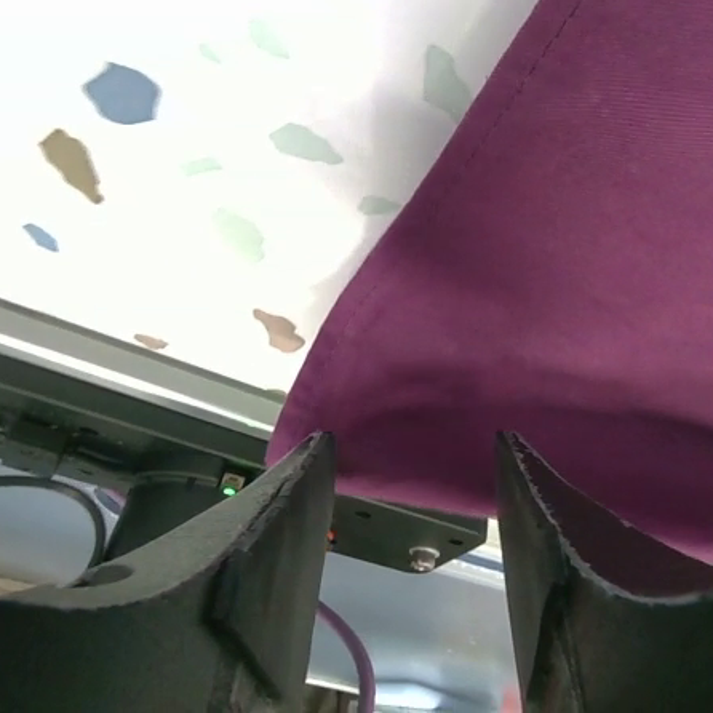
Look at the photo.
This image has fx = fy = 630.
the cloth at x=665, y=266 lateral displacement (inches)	right: 2.1
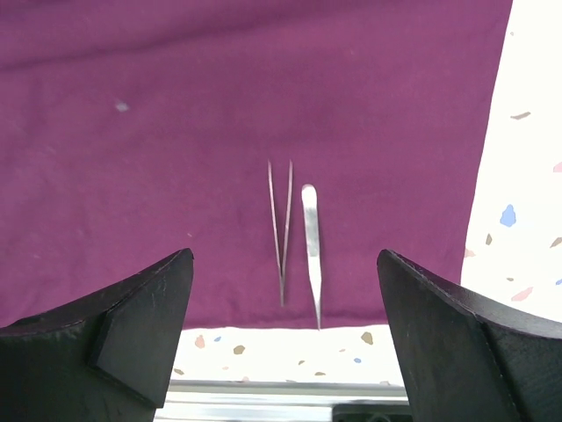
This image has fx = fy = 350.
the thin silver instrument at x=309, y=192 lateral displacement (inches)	right: 0.7
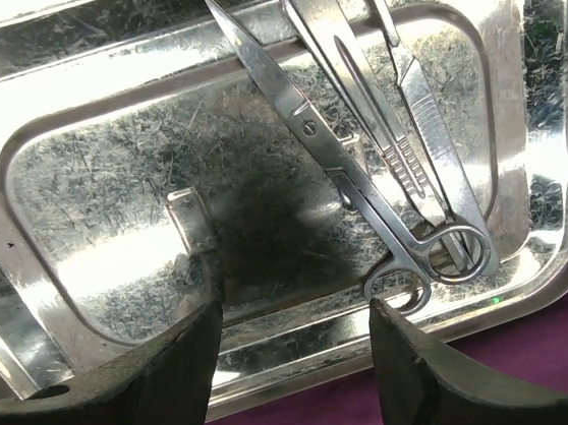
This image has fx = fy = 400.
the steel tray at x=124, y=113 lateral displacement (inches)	left: 2.1
